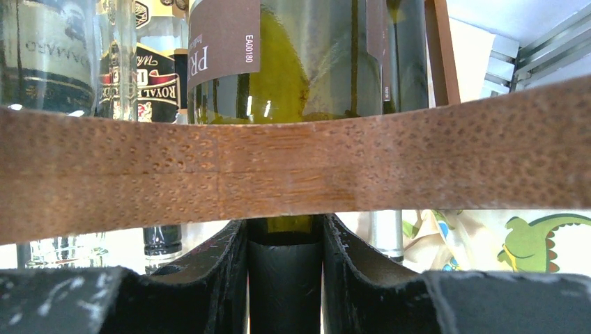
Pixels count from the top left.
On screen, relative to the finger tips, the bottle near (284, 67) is higher.
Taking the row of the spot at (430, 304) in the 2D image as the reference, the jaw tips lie above it.
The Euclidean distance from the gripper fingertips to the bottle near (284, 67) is 8 centimetres.
